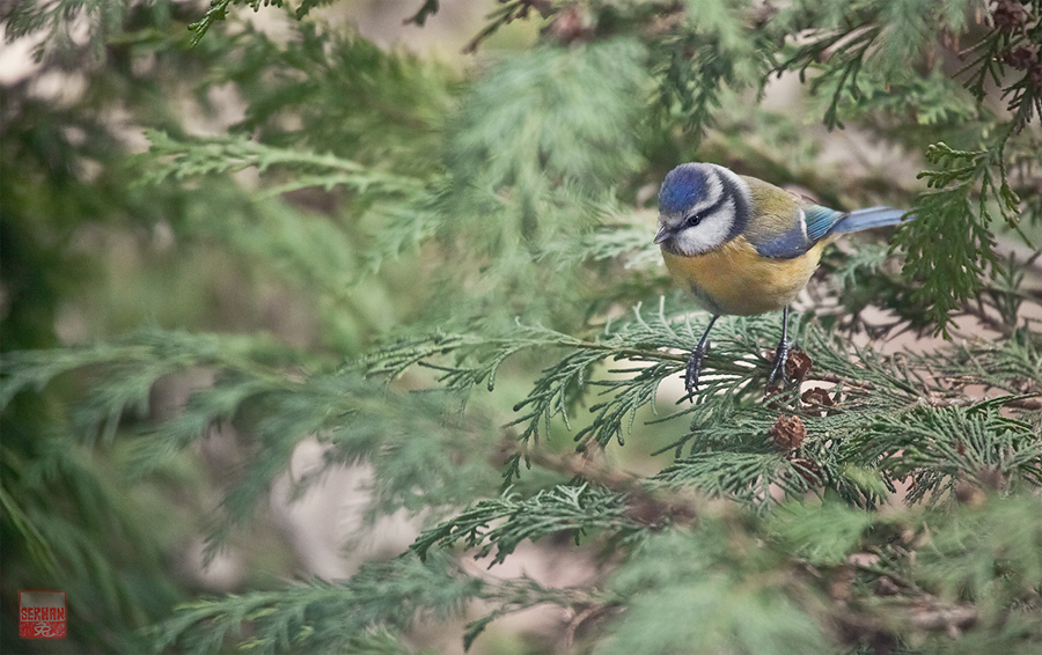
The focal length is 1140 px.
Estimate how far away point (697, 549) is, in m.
0.389
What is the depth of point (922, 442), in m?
0.393
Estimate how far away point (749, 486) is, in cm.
40.9
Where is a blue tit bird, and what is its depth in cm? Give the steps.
Position in the image: (746, 244)
Edges: (662, 251), (903, 216)
Span in the image = √((903 − 662)² + (251 − 216)²) = 244 px
Physical span ≈ 10.0 cm
Distance from the camera = focal length × physical span / span in the image = 1140 × 10.0 / 244 = 46.7 cm
